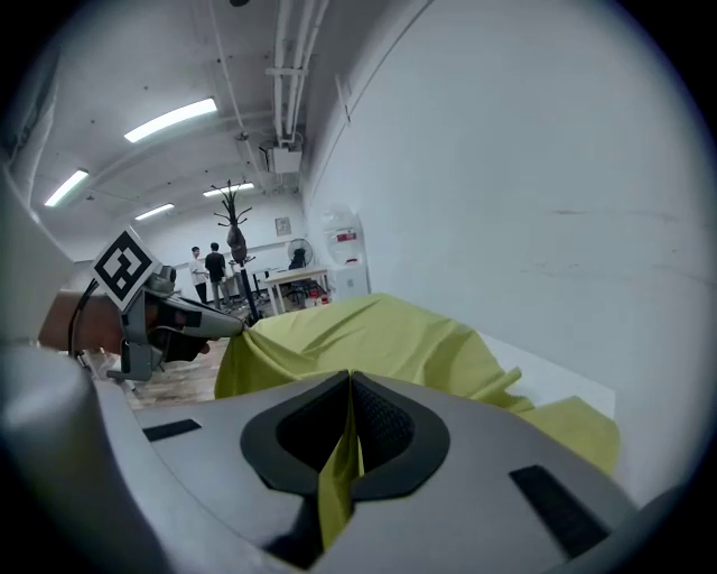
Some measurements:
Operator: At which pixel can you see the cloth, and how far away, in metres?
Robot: (370, 331), 0.48 m
